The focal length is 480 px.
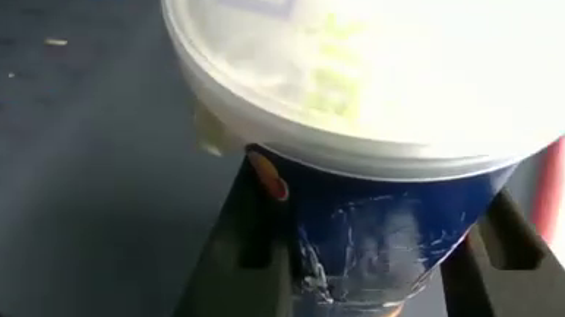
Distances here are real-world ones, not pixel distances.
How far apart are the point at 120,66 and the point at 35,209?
4.21 inches

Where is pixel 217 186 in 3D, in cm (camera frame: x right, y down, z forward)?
(-3.6, 1.6, 27.9)

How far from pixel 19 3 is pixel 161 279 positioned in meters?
0.169

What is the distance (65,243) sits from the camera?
0.869 feet

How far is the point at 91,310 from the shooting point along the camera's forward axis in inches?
9.71

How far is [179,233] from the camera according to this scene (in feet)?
0.867

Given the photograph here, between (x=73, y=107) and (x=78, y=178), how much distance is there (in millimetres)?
53

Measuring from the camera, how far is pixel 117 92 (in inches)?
12.50

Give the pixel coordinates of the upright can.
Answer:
[385,19]

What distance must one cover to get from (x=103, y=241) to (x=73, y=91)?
0.357 ft

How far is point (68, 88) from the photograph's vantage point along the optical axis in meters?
0.318

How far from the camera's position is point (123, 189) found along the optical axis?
0.279m

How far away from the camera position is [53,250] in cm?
26.3

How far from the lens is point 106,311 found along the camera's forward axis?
24.6 cm

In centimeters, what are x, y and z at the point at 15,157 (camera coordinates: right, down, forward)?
(-15.3, -0.1, 29.3)
